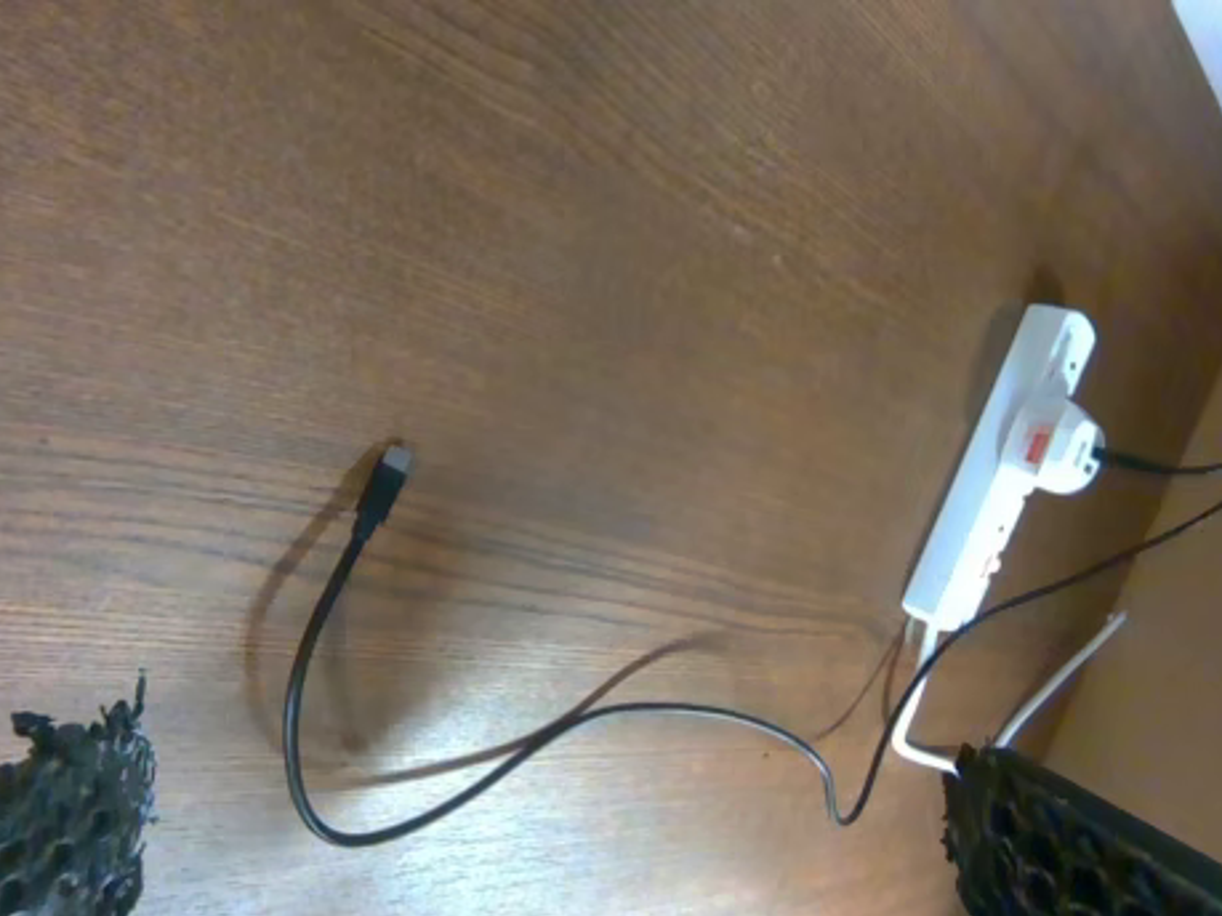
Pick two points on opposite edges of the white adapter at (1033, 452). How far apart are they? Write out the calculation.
Physical size ≈ 19.9 cm
Edge pixels: (963, 621), (1088, 324)
Size in pixels = √((1088 - 963)² + (621 - 324)²) = 322 px
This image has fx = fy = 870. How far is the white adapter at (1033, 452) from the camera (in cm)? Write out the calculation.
Distance = focal length × physical size / size in pixels = 870 × 19.9 / 322 = 53.8 cm
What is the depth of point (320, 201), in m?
0.248
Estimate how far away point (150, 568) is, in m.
0.252
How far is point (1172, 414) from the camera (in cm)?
74.8
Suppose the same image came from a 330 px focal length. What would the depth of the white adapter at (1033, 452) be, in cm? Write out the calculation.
Distance = focal length × physical size / size in pixels = 330 × 19.9 / 322 = 20.4 cm
